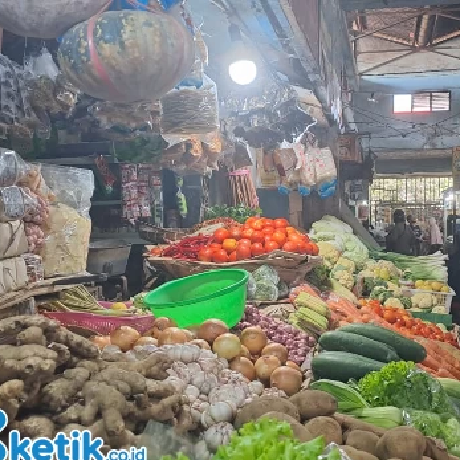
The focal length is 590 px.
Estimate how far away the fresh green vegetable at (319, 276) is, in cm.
577.0
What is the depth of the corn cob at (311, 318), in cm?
402.1
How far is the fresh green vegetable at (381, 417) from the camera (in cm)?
240.2
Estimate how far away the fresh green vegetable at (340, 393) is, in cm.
259.0
